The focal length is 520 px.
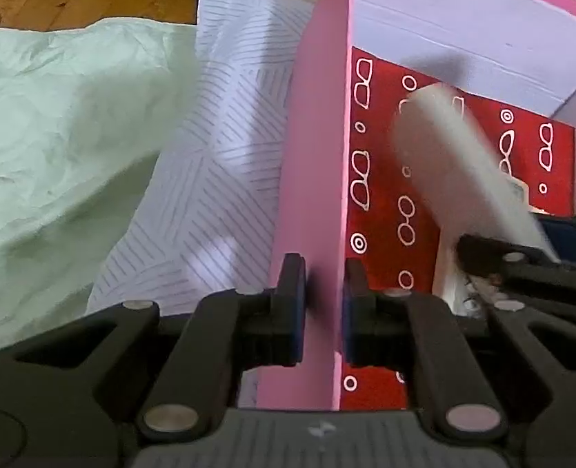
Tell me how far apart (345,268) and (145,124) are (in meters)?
0.565

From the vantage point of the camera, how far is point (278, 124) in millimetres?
291

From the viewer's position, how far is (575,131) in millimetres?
315

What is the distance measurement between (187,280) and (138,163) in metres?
0.410

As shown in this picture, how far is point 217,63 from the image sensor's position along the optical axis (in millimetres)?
307

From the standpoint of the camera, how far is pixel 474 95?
0.305 metres

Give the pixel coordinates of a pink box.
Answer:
(313, 151)

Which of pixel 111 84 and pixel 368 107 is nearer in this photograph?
pixel 368 107

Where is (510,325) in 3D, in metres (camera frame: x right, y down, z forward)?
(0.038, 0.017, 0.083)

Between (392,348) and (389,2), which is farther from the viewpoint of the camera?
(389,2)

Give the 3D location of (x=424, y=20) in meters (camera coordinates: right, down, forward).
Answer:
(0.079, -0.123, 0.273)

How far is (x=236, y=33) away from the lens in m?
0.325

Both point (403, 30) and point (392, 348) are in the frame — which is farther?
point (403, 30)

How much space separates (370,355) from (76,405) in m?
0.055

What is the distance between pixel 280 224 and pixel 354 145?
0.056m

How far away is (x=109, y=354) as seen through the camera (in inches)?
2.96

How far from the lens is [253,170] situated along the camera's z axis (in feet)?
0.897

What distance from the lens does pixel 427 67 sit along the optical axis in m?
0.304
